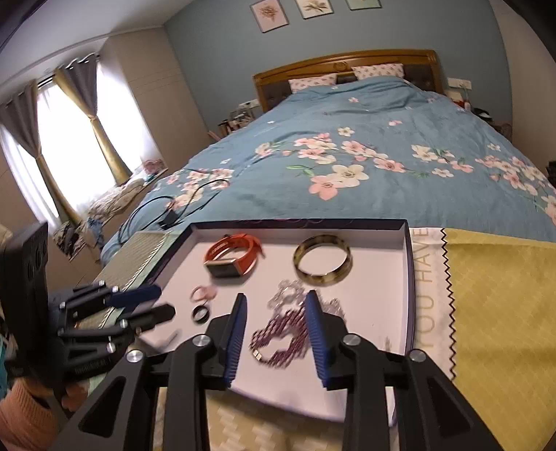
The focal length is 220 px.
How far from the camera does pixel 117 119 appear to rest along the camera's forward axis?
6.128 ft

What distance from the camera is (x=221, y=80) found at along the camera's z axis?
7.217ft

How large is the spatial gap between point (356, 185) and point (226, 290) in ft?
1.164

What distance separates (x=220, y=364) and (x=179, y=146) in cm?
278.8

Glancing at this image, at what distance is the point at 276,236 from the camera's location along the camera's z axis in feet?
0.909

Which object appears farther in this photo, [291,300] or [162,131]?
[162,131]

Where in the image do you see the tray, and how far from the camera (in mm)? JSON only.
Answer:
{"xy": [406, 284], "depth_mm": 168}

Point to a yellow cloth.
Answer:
(499, 302)

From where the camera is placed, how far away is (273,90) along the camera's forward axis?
199.6cm

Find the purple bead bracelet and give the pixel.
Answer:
[281,338]

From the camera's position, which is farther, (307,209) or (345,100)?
(345,100)

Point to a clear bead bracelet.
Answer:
[286,294]

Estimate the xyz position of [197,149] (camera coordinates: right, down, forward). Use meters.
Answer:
(-1.021, -0.999, 2.635)

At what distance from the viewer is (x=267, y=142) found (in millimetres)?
879

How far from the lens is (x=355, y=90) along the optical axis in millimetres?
1449

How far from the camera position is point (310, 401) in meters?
0.125

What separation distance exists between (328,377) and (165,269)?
0.284m

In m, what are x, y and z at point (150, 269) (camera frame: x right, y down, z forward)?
(-0.214, 0.070, 0.327)

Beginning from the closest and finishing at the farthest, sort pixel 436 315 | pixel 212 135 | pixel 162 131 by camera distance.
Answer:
pixel 436 315 < pixel 162 131 < pixel 212 135

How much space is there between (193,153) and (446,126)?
263.1 cm

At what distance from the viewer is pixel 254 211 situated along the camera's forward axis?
19.44 inches

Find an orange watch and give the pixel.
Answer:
[233,258]

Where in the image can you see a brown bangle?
[322, 260]
